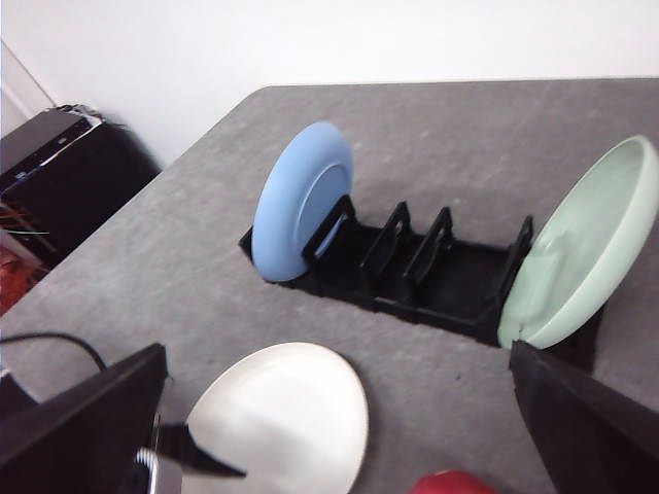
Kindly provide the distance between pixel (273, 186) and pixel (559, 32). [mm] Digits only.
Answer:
506
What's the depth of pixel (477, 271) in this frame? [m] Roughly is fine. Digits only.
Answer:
0.52
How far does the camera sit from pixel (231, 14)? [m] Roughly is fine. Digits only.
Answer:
1.01
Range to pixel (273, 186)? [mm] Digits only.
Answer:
464
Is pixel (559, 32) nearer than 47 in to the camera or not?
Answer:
yep
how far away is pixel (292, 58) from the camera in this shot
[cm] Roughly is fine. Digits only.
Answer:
100
